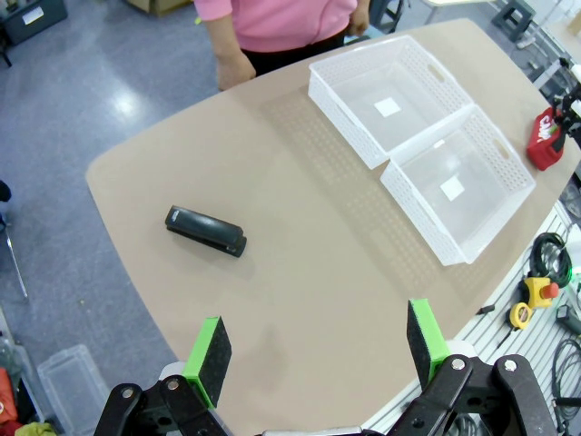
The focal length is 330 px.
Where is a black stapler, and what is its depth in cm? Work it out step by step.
Position in the image: (221, 235)
Edges: (168, 214), (245, 244)
Size in the image = √((245 - 168)² + (244 - 214)²) = 83 px
Physical size ≈ 11.9 cm
Depth = focal length · physical size / size in the image = 330 · 11.9 / 83 = 47.3 cm
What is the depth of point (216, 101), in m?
0.564
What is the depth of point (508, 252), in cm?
56.9
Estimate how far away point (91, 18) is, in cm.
176.5
